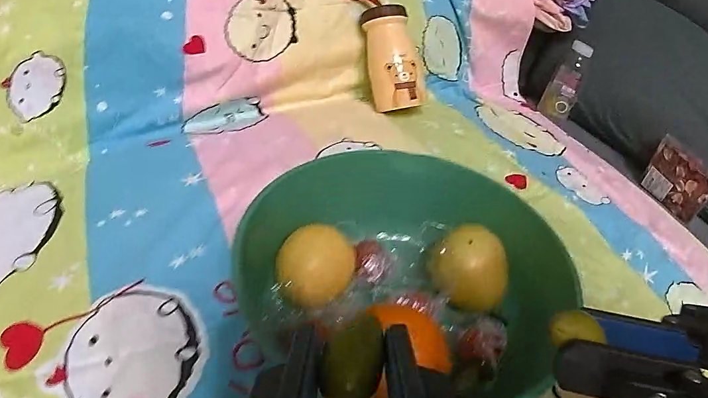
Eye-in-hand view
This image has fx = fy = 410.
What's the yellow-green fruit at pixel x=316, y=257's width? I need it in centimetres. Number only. 5.4
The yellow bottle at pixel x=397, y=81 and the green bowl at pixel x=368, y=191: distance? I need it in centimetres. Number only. 23.7
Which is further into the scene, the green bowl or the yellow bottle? yellow bottle
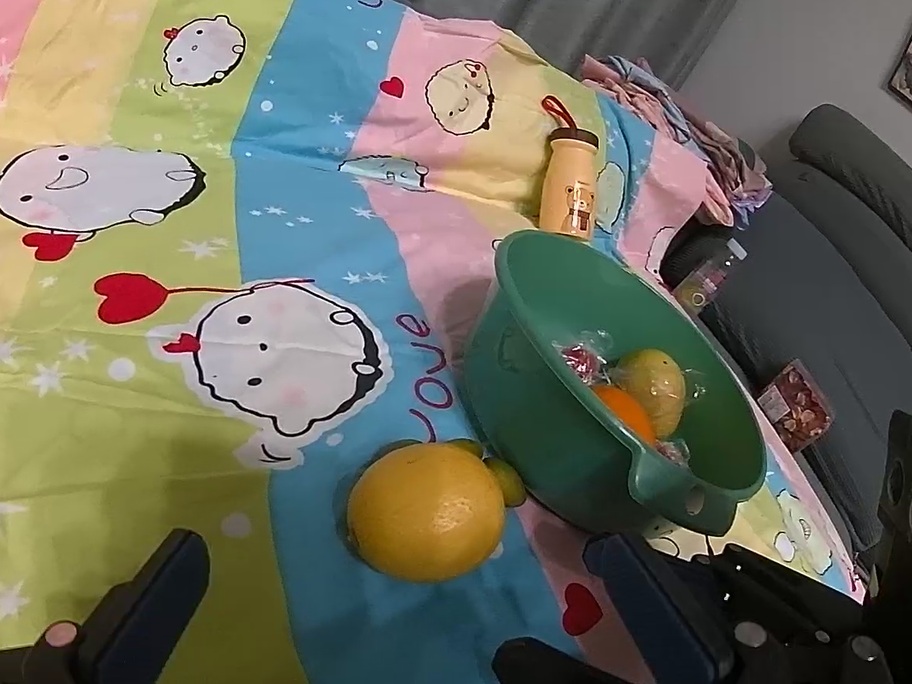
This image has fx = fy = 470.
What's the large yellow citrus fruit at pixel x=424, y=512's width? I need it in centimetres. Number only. 5.6
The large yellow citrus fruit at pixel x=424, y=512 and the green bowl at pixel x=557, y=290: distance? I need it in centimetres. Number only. 22.4
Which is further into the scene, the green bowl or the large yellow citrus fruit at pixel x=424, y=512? green bowl
